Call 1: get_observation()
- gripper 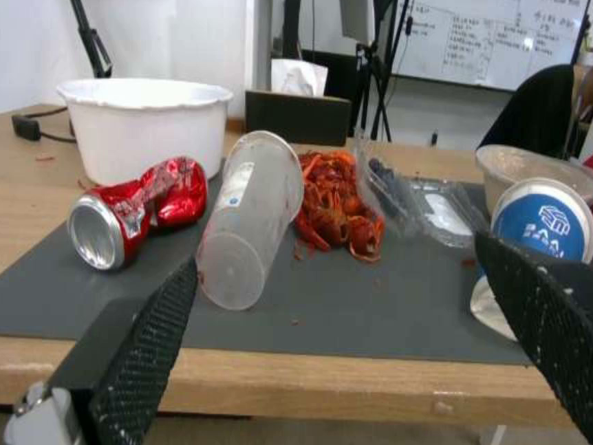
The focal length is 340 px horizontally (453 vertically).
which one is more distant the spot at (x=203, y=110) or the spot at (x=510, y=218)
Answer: the spot at (x=203, y=110)
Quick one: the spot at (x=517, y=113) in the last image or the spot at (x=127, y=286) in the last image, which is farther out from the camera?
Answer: the spot at (x=517, y=113) in the last image
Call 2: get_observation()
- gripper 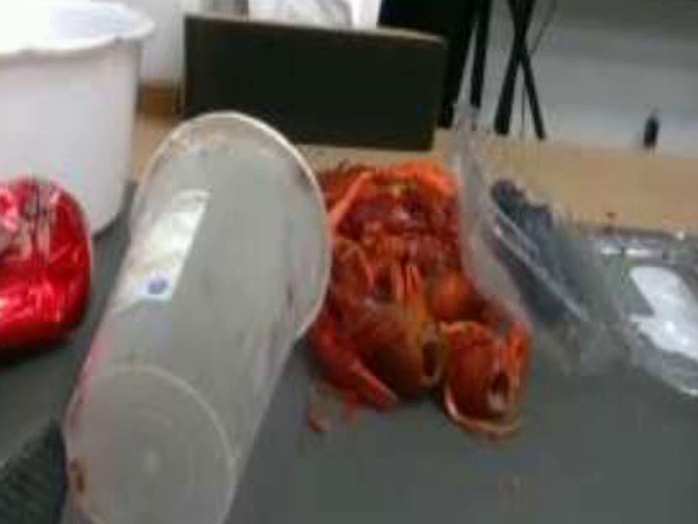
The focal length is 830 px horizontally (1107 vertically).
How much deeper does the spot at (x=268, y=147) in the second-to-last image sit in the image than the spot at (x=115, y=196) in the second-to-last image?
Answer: 49 mm
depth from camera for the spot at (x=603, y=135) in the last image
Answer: 2881 mm
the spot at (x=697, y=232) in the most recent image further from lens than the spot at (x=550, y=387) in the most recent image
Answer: yes
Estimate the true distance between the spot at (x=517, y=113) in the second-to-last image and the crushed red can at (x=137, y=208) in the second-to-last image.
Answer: 1927 mm
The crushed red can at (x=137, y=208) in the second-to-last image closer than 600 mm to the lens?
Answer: yes
